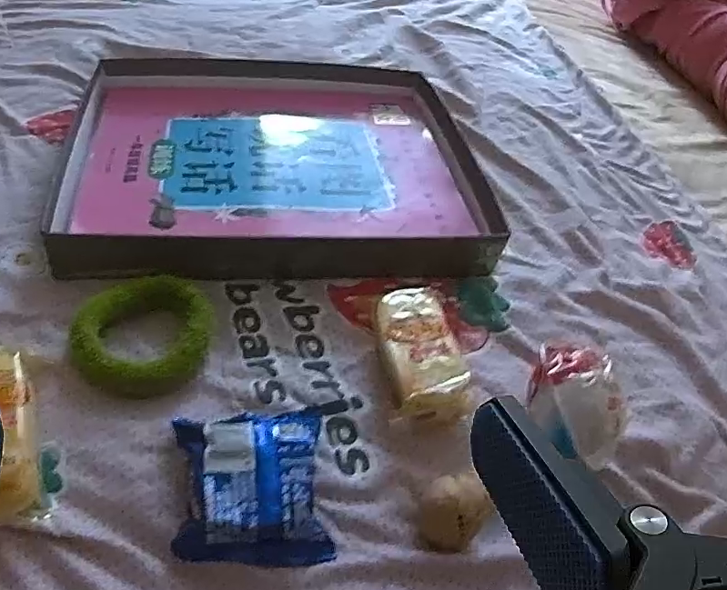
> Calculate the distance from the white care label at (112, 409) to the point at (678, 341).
I can't spot any white care label.
> Can you tell how far the pink book at (269, 169) is from the camera?
Roughly 41.2 centimetres from the viewpoint.
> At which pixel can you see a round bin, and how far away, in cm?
The camera can't see the round bin from here.
> Quick one: depth of the walnut?
It's about 23.6 centimetres away.
> What's the length of the vector from the point at (497, 19) to the blue snack packet at (250, 487)?
My estimate is 73.3 centimetres.
> distance from camera to the dark shallow tray at (277, 255)?
Depth: 33.8 centimetres.
